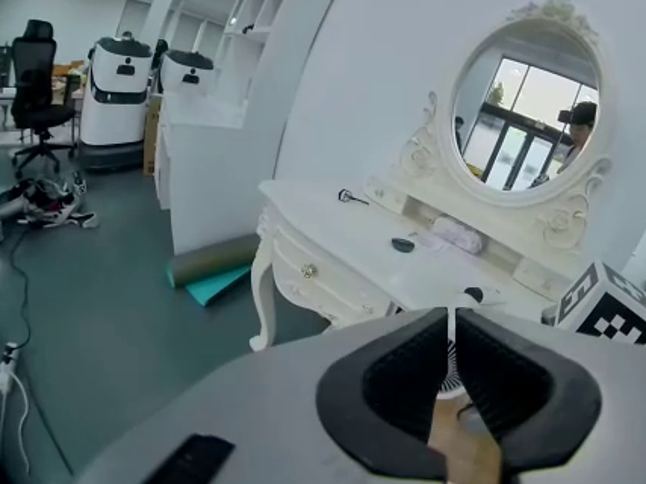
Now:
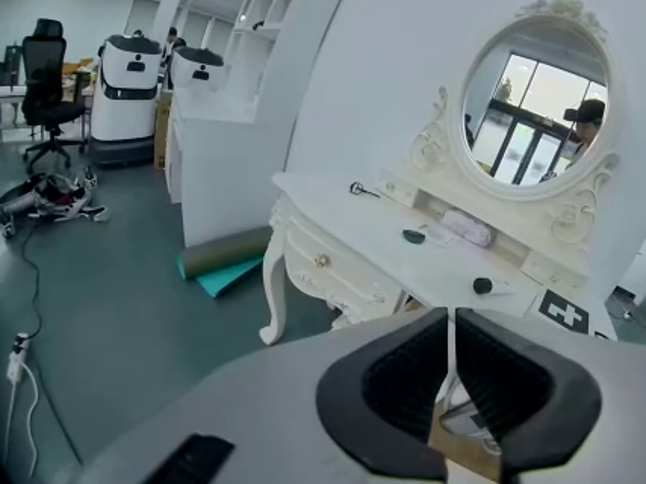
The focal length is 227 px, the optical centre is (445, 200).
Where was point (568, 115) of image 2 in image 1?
[562, 117]
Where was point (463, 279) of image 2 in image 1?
[454, 287]
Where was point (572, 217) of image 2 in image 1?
[564, 222]
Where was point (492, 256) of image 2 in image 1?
[483, 263]
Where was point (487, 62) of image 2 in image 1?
[478, 66]
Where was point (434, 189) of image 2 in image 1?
[424, 196]
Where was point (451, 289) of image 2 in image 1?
[442, 297]
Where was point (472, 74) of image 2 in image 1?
[463, 79]
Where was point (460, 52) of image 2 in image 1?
[450, 56]
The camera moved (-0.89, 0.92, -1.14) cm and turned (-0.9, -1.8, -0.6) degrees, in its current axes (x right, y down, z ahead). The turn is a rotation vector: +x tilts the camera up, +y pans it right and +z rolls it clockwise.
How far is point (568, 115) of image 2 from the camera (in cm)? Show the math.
Match in image 1: (562, 117)
Lens distortion: too large to triangulate
Depth by eye ≈ 65.8 cm
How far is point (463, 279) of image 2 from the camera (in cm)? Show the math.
Match in image 1: (454, 287)
Lens distortion: small
Corrected for the turn = (454, 287) rotated by (0.9, 1.8, 0.6) degrees = (460, 283)
Shift in y = 283 - 279 = 4 px, too small to triangulate
Depth by eye ≈ 46.4 cm
